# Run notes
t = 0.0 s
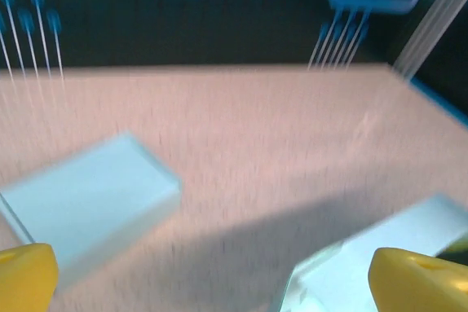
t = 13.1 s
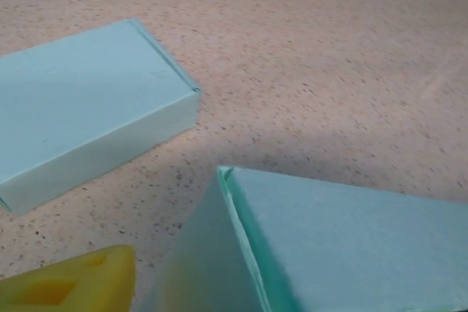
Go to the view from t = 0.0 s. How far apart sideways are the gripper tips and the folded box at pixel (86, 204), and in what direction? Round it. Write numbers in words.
Left by twelve centimetres
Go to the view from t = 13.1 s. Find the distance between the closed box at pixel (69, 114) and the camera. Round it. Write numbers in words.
Twenty-one centimetres
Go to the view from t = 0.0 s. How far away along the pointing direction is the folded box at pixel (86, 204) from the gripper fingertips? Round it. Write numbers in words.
Eighteen centimetres
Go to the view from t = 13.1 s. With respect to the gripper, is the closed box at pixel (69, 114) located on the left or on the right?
Left
